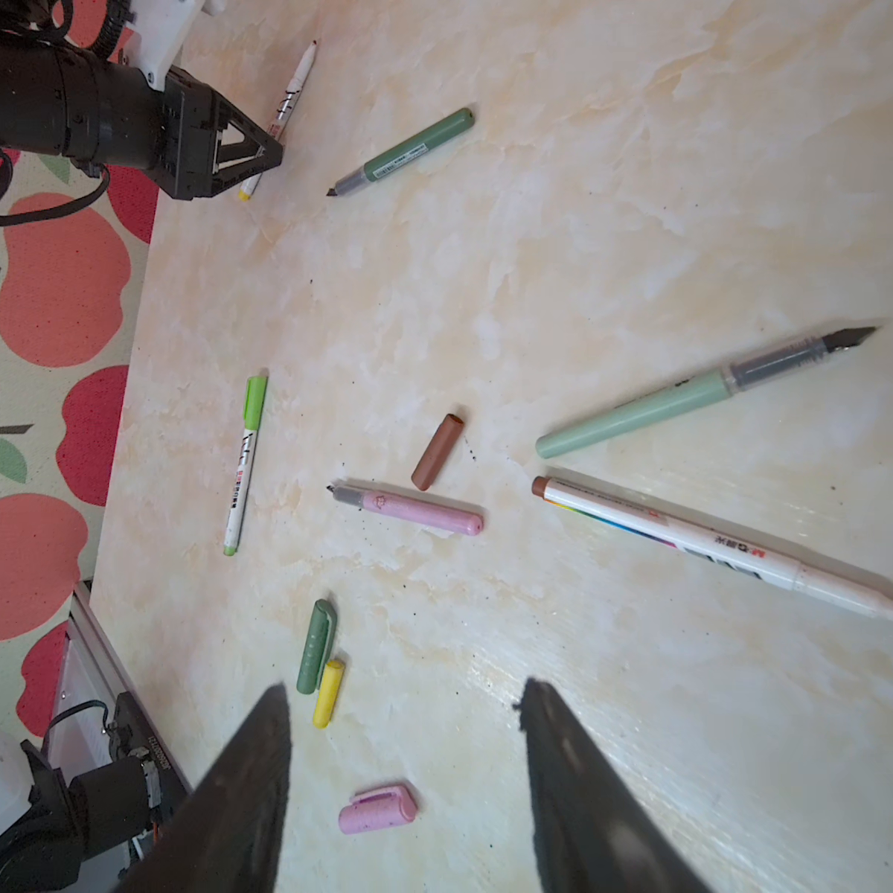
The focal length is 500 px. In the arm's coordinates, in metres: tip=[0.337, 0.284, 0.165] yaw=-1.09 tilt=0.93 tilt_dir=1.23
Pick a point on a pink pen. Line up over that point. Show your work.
Pink pen: at (400, 507)
Going straight down, the gripper lands at: (646, 598)
Error right in the picture ≈ -0.127 m
Error up in the picture ≈ 0.036 m
Picture right, in the arm's axes = (cos(yaw), sin(yaw)) = (cos(-1.09), sin(-1.09)) = (0.462, -0.887)
Picture up, in the arm's axes = (-sin(yaw), cos(yaw)) = (0.887, 0.462)
Move = error right * picture right + error up * picture up = -0.127 * (0.462, -0.887) + 0.036 * (0.887, 0.462) = (-0.027, 0.129) m
New position = tip + move = (0.337, 0.284) + (-0.027, 0.129) = (0.310, 0.413) m
Length of the move = sqrt((-0.027)^2 + 0.129^2) = 0.132 m
Lined up already (within 0.02 m)? 0.132 >= 0.02, so no
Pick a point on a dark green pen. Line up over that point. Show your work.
Dark green pen: at (425, 141)
Going straight down, the gripper lands at: (646, 598)
Error right in the picture ≈ -0.100 m
Error up in the picture ≈ 0.235 m
Picture right, in the arm's axes = (cos(yaw), sin(yaw)) = (cos(-1.09), sin(-1.09)) = (0.462, -0.887)
Picture up, in the arm's axes = (-sin(yaw), cos(yaw)) = (0.887, 0.462)
Move = error right * picture right + error up * picture up = -0.100 * (0.462, -0.887) + 0.235 * (0.887, 0.462) = (0.162, 0.197) m
New position = tip + move = (0.337, 0.284) + (0.162, 0.197) = (0.499, 0.481) m
Length of the move = sqrt(0.162^2 + 0.197^2) = 0.255 m
Lined up already (within 0.02 m)? 0.255 >= 0.02, so no
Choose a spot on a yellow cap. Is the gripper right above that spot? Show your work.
Yellow cap: at (331, 680)
Going straight down, the gripper lands at: (646, 598)
Error right in the picture ≈ -0.190 m
Error up in the picture ≈ -0.066 m
Picture right, in the arm's axes = (cos(yaw), sin(yaw)) = (cos(-1.09), sin(-1.09)) = (0.462, -0.887)
Picture up, in the arm's axes = (-sin(yaw), cos(yaw)) = (0.887, 0.462)
Move = error right * picture right + error up * picture up = -0.190 * (0.462, -0.887) + (-0.066) * (0.887, 0.462) = (-0.146, 0.138) m
New position = tip + move = (0.337, 0.284) + (-0.146, 0.138) = (0.191, 0.422) m
Length of the move = sqrt((-0.146)^2 + 0.138^2) = 0.201 m
Lined up (within 0.02 m)? 0.201 >= 0.02, so no
